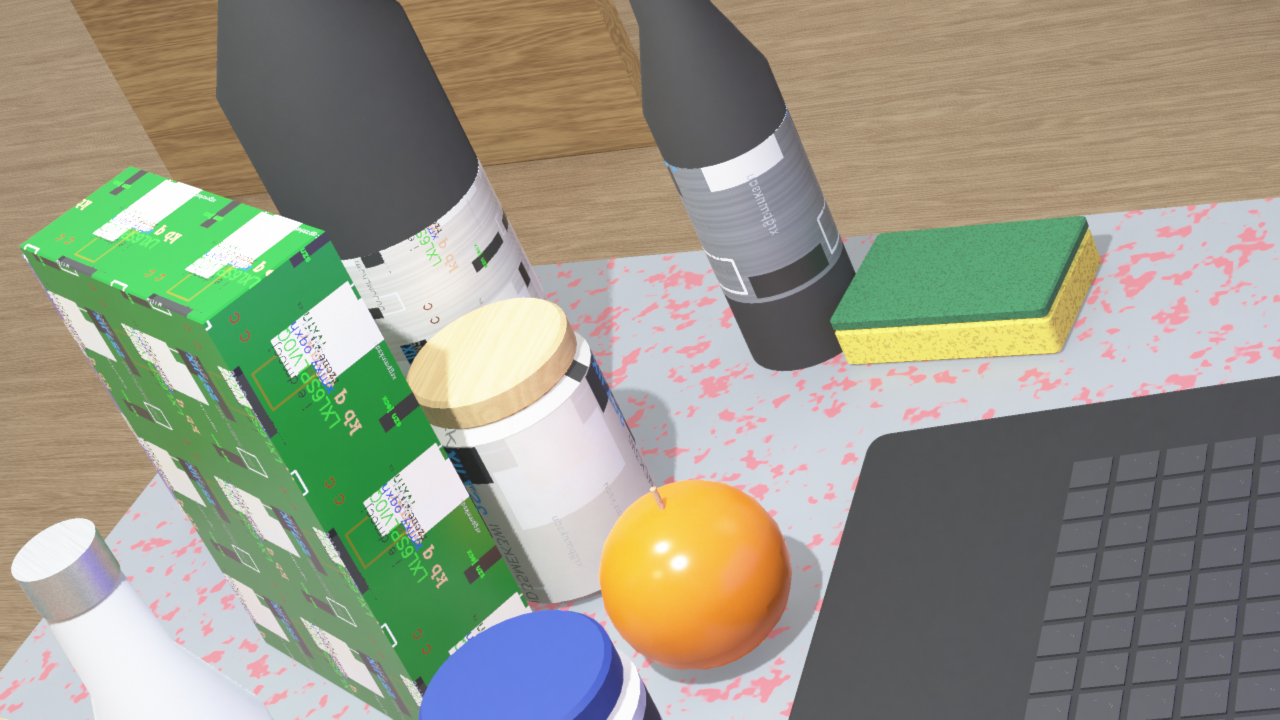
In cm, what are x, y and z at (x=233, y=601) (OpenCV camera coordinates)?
(-19.2, 11.4, 118.3)

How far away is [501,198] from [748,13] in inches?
16.59

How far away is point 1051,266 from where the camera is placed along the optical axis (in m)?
1.09

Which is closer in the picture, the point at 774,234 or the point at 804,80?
the point at 774,234

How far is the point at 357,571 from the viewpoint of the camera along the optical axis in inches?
38.17

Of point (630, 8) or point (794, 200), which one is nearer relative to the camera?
point (794, 200)

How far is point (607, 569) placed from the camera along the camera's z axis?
98.4 centimetres

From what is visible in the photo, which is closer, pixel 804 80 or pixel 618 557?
pixel 618 557

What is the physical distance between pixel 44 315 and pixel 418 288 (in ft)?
7.58

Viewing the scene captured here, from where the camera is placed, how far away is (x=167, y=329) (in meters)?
0.94

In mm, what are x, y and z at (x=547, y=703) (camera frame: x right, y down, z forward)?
(-32, 117, 852)

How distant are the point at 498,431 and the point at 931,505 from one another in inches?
7.04

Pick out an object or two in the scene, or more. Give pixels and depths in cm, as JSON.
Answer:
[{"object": "box", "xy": [280, 430], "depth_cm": 93.5}]

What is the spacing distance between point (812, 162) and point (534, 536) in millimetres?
1805

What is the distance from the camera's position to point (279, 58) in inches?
40.26

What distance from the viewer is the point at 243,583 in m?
1.10

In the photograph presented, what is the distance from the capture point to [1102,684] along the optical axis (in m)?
0.89

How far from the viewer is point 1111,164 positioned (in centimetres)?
256.8
